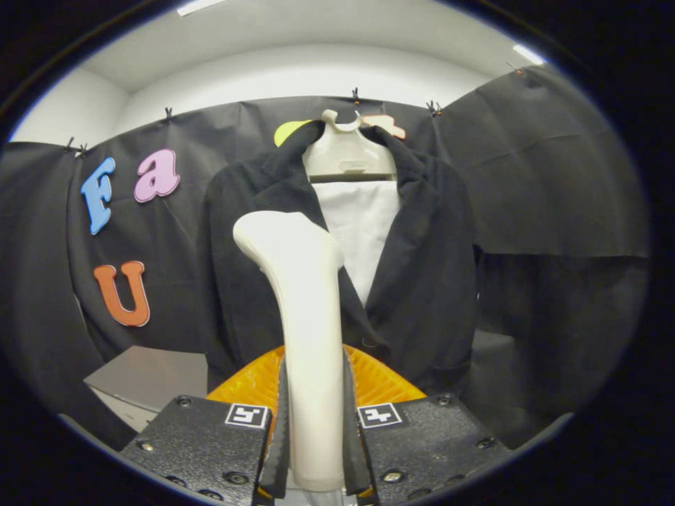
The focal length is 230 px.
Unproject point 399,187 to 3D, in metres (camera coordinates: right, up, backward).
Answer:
(0.086, 0.102, -0.290)

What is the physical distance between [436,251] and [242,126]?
78.2cm

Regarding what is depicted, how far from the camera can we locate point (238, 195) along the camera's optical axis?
261 millimetres

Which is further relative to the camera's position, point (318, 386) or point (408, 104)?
point (408, 104)

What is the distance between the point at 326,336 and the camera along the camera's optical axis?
113 mm

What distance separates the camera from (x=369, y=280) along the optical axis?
0.272 m

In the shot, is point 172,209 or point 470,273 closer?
point 470,273

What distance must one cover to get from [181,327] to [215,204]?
0.635 metres

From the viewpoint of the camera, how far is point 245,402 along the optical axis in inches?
2.66

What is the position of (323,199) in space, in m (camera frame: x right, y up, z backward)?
(-0.017, 0.078, -0.278)

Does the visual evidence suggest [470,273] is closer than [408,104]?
Yes

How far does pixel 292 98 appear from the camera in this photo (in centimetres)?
68.8

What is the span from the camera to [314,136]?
312 mm

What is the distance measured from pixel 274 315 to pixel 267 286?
0.131 feet

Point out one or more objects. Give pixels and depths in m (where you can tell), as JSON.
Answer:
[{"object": "pale hanger", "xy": [347, 154]}, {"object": "white panel", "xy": [361, 225], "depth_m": 0.281}, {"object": "dark jacket", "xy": [425, 281], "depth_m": 0.284}, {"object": "grey box", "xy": [150, 376], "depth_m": 0.321}, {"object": "steamer", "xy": [304, 302], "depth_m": 0.120}]

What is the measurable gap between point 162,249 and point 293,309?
736 mm

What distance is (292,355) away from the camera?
10.6 cm

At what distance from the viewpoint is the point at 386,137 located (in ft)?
1.054
